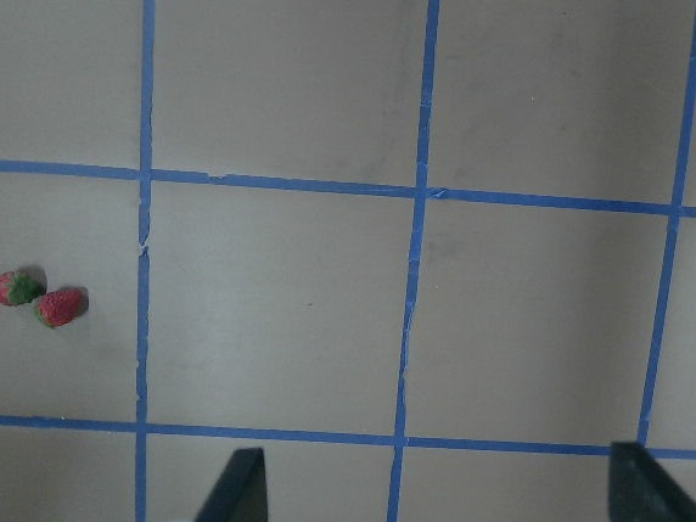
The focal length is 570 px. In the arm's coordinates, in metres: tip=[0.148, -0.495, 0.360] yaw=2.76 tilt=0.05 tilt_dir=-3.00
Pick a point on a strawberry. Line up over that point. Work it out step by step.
Strawberry: pixel (57, 308)
Spot straight below the gripper: (391, 287)
Offset right in the picture: about -0.289 m
Offset up in the picture: about -0.008 m
Picture right, in the arm's axes = (cos(yaw), sin(yaw)) = (cos(2.76), sin(2.76)) = (-0.928, 0.372)
Picture up, in the arm's axes = (-sin(yaw), cos(yaw)) = (-0.372, -0.928)
Move = offset right * picture right + offset up * picture up = -0.289 * (-0.928, 0.372) + (-0.008) * (-0.372, -0.928) = (0.271, -0.100) m
Goal = tip + move = (0.148, -0.495) + (0.271, -0.100) = (0.419, -0.595) m
Length of the move = sqrt(0.271^2 + (-0.100)^2) = 0.289 m
Already lined up (within 0.02 m)? 0.289 >= 0.02, so no
